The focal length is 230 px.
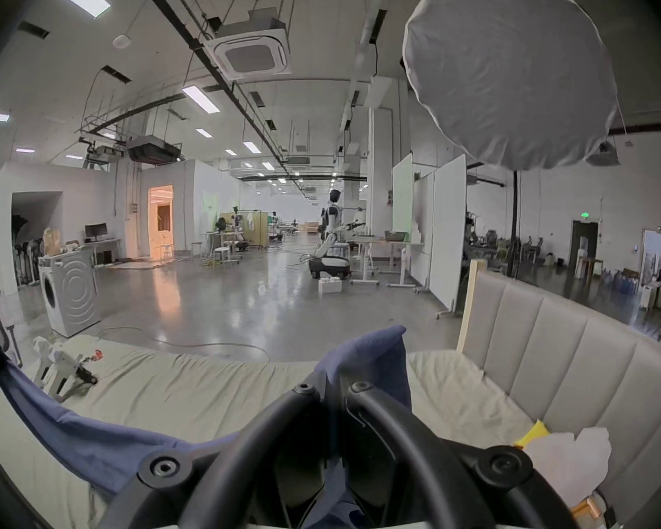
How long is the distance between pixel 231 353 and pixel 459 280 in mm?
2311

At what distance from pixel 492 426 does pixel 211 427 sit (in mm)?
756

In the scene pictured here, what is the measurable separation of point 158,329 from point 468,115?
2928 mm

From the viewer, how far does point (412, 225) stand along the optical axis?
11.056ft

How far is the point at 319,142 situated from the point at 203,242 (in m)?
4.843

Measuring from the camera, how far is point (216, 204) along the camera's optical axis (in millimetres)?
6753

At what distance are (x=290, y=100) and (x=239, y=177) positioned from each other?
289.7 centimetres

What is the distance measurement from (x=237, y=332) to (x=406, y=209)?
3024 millimetres

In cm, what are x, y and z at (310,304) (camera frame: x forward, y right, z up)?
(283.4, -25.4, -49.9)

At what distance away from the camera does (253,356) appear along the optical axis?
5.476ft

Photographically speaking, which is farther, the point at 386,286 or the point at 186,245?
the point at 186,245

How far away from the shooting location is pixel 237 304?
9.230 ft

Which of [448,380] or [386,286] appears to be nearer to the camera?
[448,380]

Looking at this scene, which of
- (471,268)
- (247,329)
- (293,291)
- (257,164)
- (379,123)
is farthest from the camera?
(257,164)

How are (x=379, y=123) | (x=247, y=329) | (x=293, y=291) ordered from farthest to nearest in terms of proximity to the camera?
(x=379, y=123) → (x=293, y=291) → (x=247, y=329)

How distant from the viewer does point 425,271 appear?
3314 mm

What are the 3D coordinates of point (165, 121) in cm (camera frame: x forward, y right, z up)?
(486.9, -486.3, 421.9)

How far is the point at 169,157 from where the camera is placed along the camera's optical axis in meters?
5.422

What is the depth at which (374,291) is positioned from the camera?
11.099 feet

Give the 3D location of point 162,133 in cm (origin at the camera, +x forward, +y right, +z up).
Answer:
(497.6, -496.7, 387.9)

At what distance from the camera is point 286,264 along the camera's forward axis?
5226 millimetres

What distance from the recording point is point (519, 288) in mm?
550

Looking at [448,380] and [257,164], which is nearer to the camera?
[448,380]
